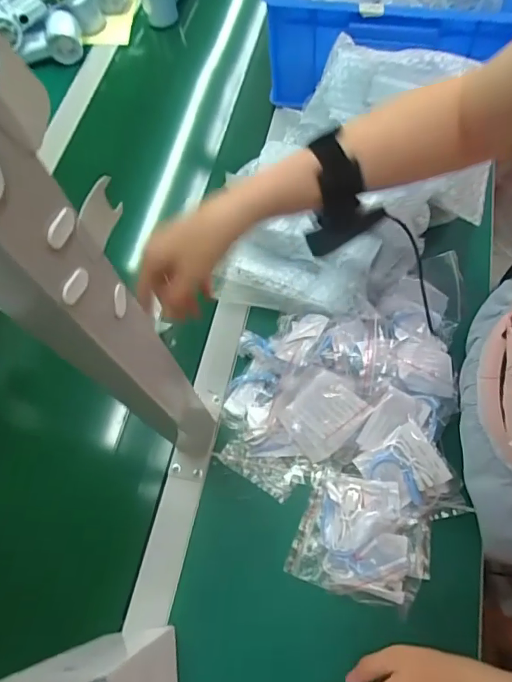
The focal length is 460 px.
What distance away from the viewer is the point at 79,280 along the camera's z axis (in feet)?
0.67

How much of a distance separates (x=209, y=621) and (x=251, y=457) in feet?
0.53

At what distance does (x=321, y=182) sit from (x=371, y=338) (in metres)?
0.20

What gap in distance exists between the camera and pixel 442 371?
0.51 m

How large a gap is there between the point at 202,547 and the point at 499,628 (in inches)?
30.51

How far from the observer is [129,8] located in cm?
83.5

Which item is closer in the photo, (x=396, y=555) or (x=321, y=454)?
(x=396, y=555)

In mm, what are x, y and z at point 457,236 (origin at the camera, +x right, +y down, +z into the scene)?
(282, -145, 629)

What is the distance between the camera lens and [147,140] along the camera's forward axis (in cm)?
126.6

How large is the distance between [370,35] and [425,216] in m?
0.27

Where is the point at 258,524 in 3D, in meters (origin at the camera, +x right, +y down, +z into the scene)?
(0.004, 0.196, 0.496)

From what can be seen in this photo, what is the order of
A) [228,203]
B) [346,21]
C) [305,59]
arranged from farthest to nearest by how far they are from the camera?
[305,59] → [346,21] → [228,203]

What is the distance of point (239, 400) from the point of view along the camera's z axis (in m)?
0.53

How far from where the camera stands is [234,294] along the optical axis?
1.836 feet

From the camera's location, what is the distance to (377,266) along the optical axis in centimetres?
52.5

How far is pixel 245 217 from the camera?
1.205ft

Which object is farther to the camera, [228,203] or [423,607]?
[423,607]

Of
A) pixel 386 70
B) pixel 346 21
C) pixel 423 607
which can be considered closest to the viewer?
pixel 423 607

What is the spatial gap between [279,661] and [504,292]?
0.43 metres

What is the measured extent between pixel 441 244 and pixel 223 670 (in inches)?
22.43

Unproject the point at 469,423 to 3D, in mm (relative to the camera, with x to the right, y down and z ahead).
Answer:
(209, 81, 443)

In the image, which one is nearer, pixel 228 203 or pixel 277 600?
pixel 228 203

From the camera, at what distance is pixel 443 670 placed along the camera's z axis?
382 millimetres
